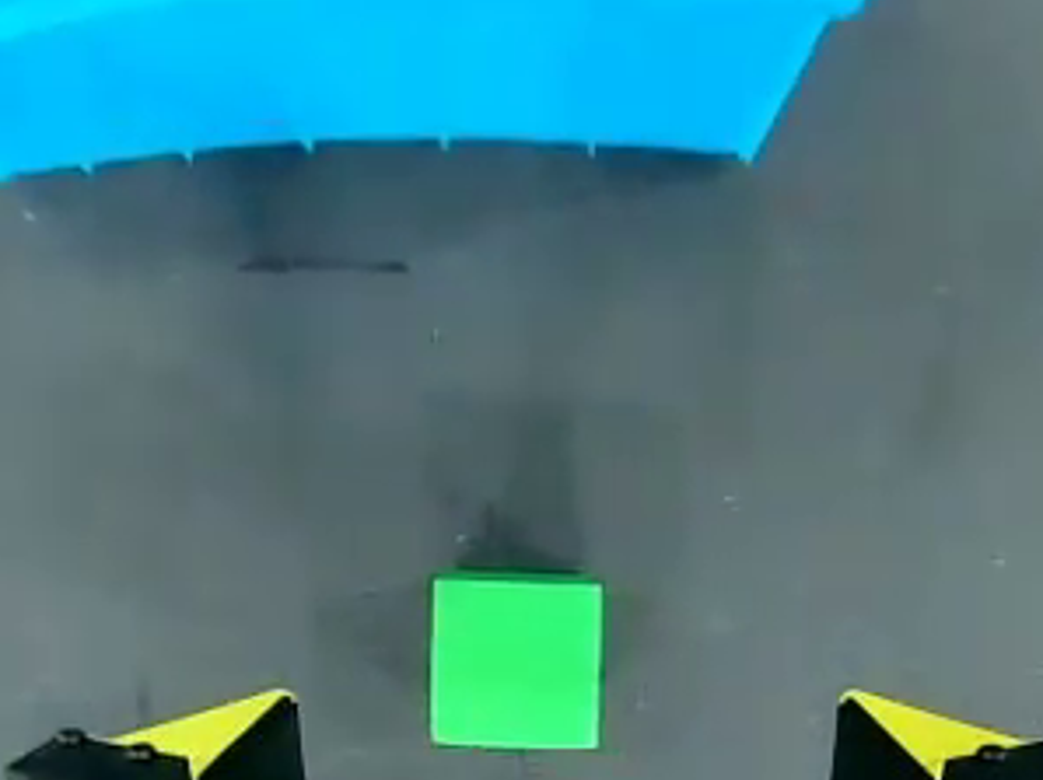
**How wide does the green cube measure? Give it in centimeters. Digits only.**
2.8

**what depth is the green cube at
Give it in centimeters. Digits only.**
11.9

